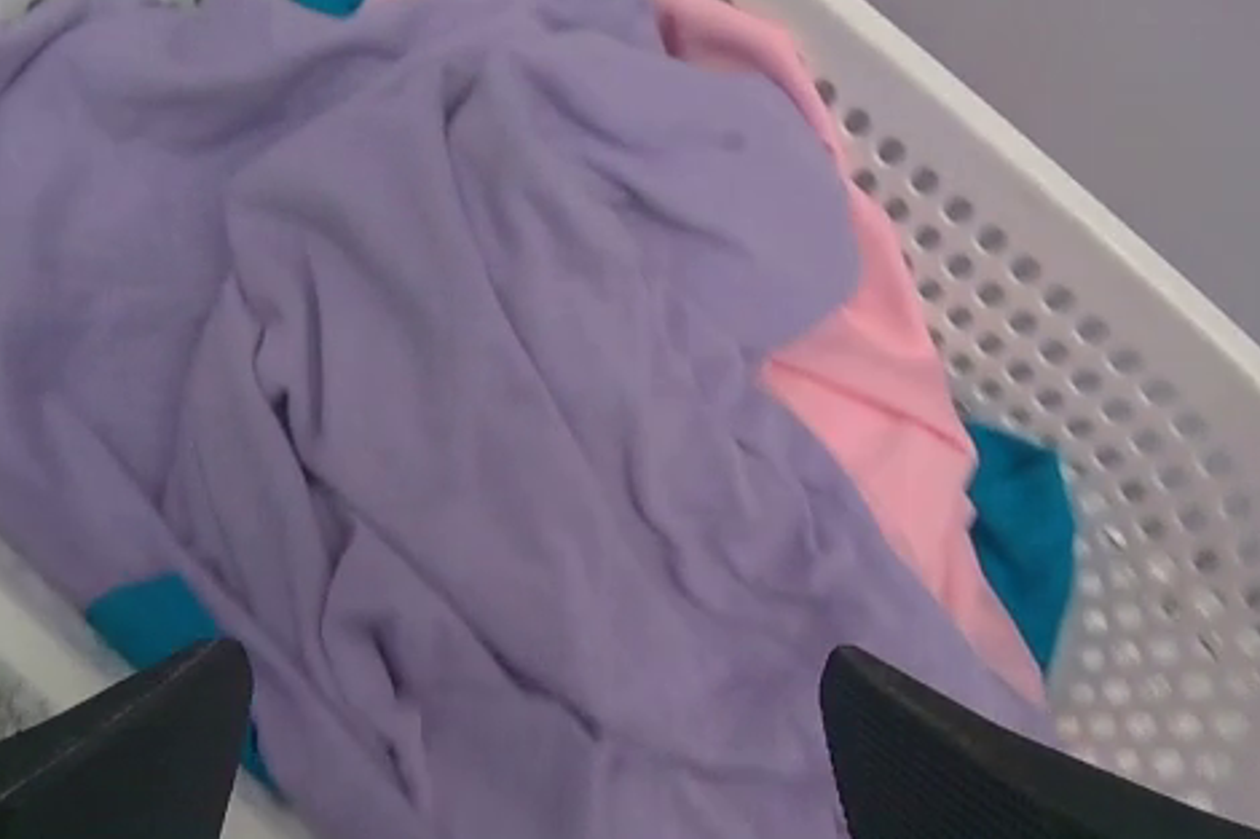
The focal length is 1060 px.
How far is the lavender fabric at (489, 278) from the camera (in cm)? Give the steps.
Physical size ~ 17.0 cm
Endpoints: (196, 585), (691, 68)
Size in pixels = sqrt((691 - 196)**2 + (585 - 68)**2) = 716 px
Depth = focal length * physical size / size in pixels = 1060 * 17.0 / 716 = 25.2 cm
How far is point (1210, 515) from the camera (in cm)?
26.3
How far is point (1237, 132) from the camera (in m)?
0.237
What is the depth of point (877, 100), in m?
0.261
